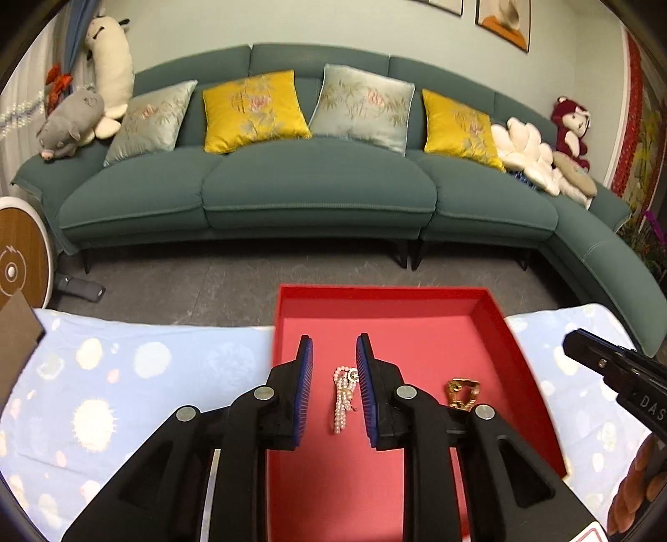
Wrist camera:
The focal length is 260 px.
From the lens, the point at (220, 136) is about 31.7 inches away.
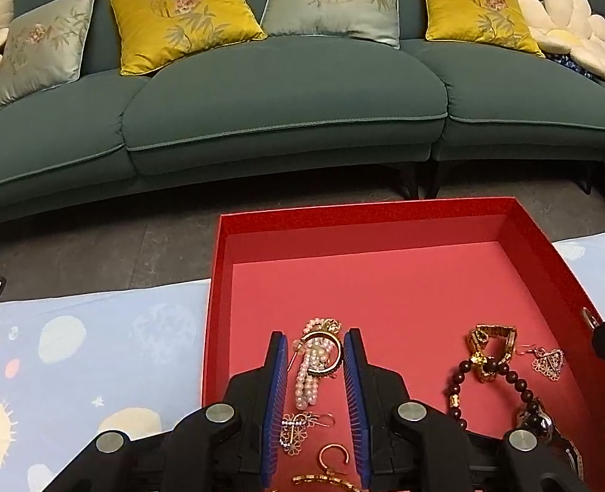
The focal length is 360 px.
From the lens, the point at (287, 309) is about 10.0 inches away.
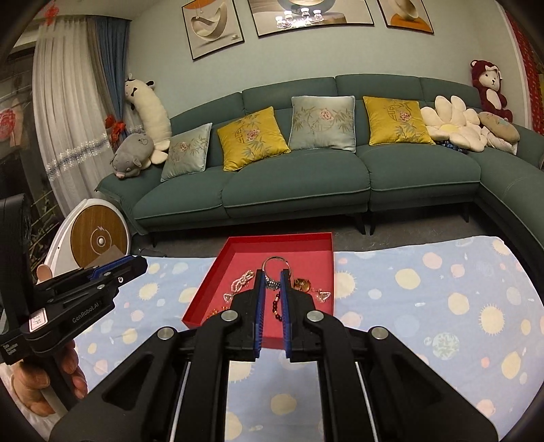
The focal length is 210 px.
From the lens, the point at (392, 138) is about 39.5 inches away.
